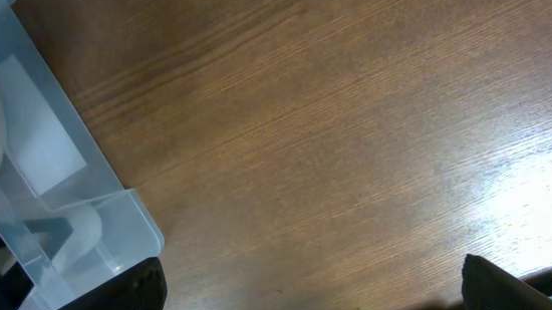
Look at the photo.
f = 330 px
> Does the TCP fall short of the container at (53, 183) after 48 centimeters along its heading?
no
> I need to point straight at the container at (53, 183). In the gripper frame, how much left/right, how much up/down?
Move 26.2 centimeters to the left and 9.2 centimeters down.
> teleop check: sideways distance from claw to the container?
About 26.2 centimeters to the left, I think.
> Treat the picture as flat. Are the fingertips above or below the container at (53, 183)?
The fingertips appear below the container at (53, 183) in the picture.
